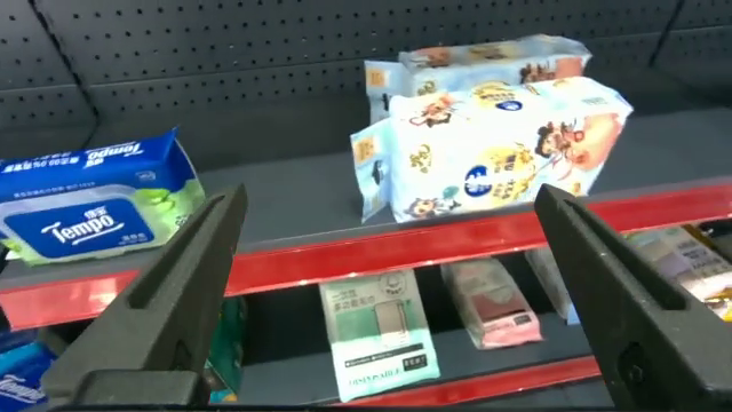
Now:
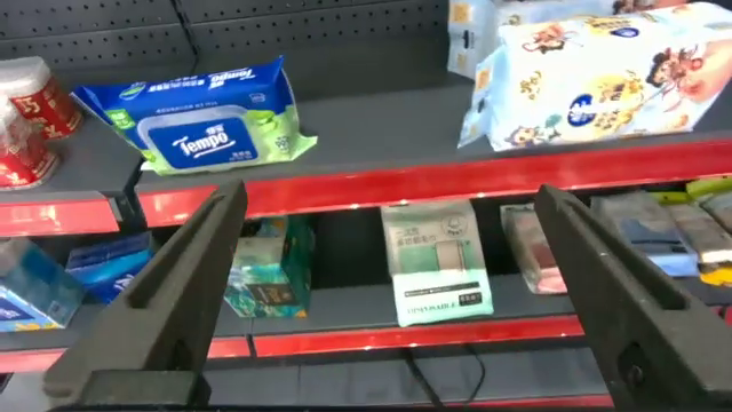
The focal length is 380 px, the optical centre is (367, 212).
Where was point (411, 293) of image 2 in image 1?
[351, 362]
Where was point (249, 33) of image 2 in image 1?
[159, 95]
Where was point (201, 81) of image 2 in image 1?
[75, 159]
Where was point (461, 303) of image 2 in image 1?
[406, 369]
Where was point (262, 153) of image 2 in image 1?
[160, 235]
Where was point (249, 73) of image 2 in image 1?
[136, 148]
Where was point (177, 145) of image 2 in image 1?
[48, 232]
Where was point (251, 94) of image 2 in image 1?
[137, 172]
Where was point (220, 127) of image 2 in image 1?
[101, 210]
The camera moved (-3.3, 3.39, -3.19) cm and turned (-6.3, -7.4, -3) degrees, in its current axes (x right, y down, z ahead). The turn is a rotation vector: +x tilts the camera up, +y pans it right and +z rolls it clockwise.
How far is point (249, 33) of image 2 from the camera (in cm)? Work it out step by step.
In image 1: (159, 95)
Lens distortion: small
With the camera's turn undone = (159, 95) rotated by (6.3, 7.4, 3) degrees = (219, 47)
Parallax in x = 219 - 249 = -30 px
Pixels from centre = 219 - 367 = -148 px
Depth = (focal length * move right - pixels from centre * move ahead) / parallax = (380 * (-3.3) - (-148) * (-3.19)) / (-30) = (-1254 - 472.12) / (-30) = -1726.12 / (-30) = 57.5 cm
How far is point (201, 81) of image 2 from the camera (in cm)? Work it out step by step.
In image 1: (75, 159)
Lens distortion: small
With the camera's turn undone = (75, 159) rotated by (6.3, 7.4, 3) degrees = (145, 109)
Parallax in x = 145 - 201 = -56 px
Pixels from centre = 145 - 367 = -222 px
Depth = (focal length * move right - pixels from centre * move ahead) / parallax = (380 * (-3.3) - (-222) * (-3.19)) / (-56) = (-1254 - 708.18) / (-56) = -1962.18 / (-56) = 35.0 cm
